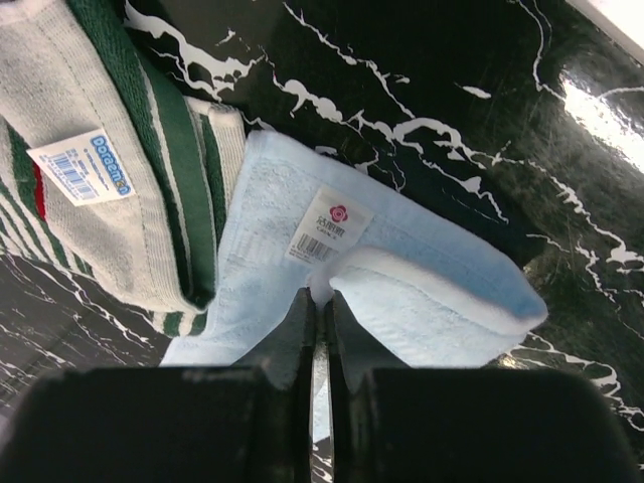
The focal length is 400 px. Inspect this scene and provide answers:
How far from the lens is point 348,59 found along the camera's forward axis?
155mm

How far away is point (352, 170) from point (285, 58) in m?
0.056

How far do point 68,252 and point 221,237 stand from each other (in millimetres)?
119

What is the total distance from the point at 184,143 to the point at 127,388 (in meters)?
0.178

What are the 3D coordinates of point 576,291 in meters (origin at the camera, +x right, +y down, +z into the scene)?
(0.119, 0.022, 0.185)

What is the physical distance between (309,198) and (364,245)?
3.7 centimetres

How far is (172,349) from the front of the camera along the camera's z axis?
346 millimetres

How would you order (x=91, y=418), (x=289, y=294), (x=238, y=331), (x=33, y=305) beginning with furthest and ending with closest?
(x=33, y=305) > (x=238, y=331) > (x=289, y=294) > (x=91, y=418)

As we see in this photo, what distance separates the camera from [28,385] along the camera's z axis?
2.036 feet

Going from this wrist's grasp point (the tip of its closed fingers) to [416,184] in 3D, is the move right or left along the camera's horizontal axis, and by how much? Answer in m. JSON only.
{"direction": "right", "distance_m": 0.043}

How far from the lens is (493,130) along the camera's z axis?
0.153 metres

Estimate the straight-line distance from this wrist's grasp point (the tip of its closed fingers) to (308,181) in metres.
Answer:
0.068

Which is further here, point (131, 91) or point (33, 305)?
point (33, 305)

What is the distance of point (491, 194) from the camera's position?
0.170 metres

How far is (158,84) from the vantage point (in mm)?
178

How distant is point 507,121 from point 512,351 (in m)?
0.135

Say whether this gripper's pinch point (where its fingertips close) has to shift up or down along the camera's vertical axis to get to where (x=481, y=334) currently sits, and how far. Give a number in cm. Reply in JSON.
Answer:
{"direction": "down", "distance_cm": 2.4}

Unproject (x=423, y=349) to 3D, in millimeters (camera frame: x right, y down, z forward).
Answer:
(51, 55, 207)

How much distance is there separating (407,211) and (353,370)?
0.413 feet

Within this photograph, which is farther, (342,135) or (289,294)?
(289,294)

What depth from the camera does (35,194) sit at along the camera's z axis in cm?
21.2

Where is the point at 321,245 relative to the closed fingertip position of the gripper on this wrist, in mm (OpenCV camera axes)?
(-1, -20, 64)

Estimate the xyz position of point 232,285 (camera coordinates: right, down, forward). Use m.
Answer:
(-0.057, 0.024, 0.240)

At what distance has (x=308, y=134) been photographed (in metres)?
0.182

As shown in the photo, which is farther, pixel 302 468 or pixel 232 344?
pixel 232 344

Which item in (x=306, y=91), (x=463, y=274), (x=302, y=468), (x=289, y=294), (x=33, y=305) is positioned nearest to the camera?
(x=302, y=468)

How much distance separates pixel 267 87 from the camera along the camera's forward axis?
174 mm
